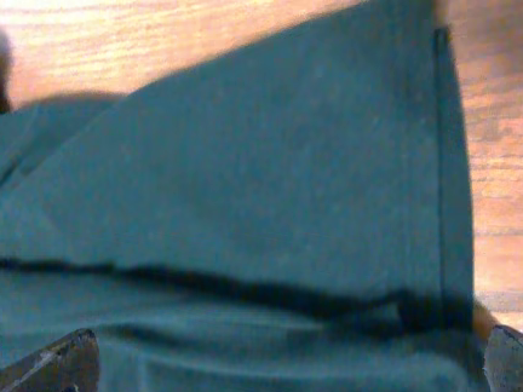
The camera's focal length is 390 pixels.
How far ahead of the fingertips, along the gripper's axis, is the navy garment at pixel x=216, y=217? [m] 0.159m
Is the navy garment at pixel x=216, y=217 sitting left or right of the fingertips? Left
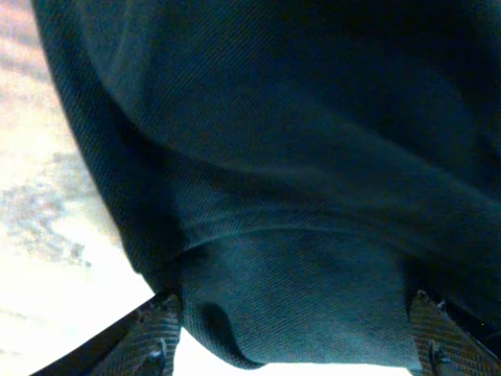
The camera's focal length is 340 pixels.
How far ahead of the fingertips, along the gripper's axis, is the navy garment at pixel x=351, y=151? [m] 0.020m
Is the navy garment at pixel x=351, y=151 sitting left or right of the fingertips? Right
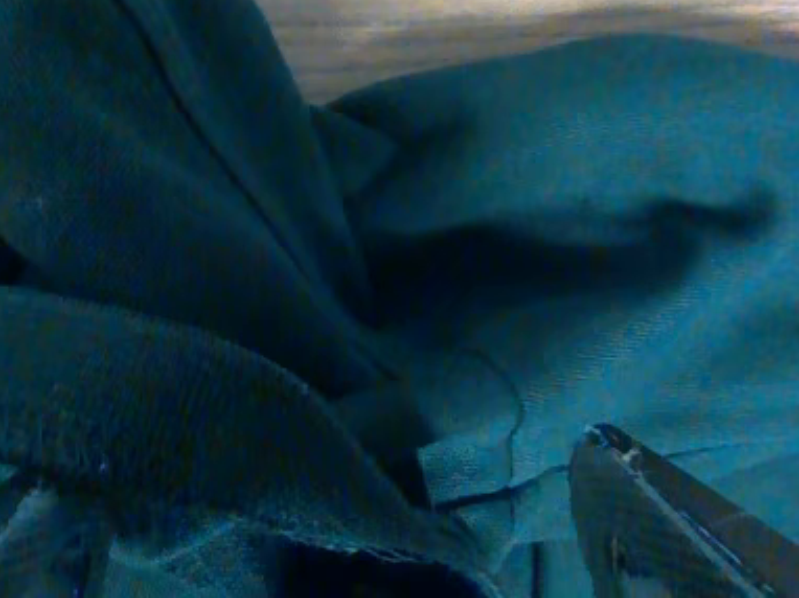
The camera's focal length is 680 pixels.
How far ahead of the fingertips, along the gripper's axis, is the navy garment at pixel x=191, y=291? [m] 0.027m
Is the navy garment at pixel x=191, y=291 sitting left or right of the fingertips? Left
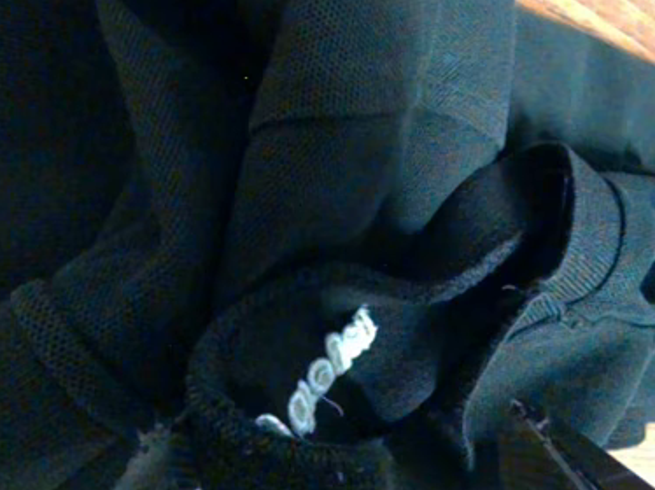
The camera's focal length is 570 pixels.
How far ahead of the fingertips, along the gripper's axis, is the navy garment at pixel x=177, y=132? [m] 0.045m
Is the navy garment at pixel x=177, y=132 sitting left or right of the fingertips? Left
